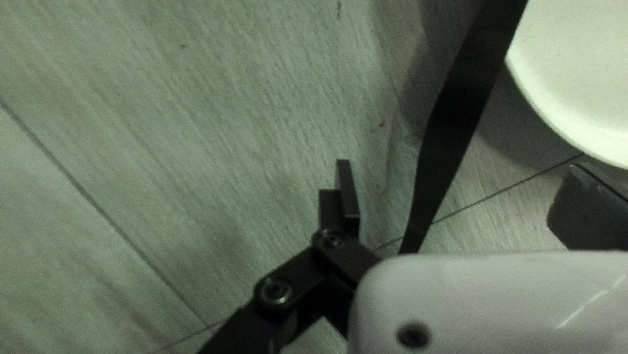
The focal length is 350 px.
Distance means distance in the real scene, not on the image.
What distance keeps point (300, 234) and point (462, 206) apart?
95mm

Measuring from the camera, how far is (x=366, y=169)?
192mm

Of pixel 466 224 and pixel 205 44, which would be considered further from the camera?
pixel 466 224

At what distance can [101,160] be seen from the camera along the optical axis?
0.183m

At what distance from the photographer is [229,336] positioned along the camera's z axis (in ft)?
0.285

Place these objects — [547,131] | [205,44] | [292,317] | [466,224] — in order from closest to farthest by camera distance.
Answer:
[292,317], [205,44], [547,131], [466,224]

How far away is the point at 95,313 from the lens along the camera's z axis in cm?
22.4

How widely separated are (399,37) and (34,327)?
280 mm

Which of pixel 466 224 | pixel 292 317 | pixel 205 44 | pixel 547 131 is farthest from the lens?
pixel 466 224

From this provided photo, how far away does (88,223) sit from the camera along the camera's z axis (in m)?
0.198

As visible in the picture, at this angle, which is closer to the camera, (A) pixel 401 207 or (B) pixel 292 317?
(B) pixel 292 317

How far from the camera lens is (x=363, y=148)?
0.187 metres

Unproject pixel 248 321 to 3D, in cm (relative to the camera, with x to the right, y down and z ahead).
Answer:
(-1.6, 3.7, 9.0)

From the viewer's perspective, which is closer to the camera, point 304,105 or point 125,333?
point 304,105

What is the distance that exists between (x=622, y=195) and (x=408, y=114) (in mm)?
91

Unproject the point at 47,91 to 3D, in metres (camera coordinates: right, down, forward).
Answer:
(-0.126, -0.041, 0.168)

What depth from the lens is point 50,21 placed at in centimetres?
15.6

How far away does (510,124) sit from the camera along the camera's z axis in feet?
0.609

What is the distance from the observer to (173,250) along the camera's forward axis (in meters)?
0.207

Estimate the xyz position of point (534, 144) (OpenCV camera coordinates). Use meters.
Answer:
(0.121, -0.017, 0.191)

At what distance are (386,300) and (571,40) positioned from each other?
0.169 m

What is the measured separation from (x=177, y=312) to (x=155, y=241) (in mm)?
54

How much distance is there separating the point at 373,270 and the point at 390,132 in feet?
0.384
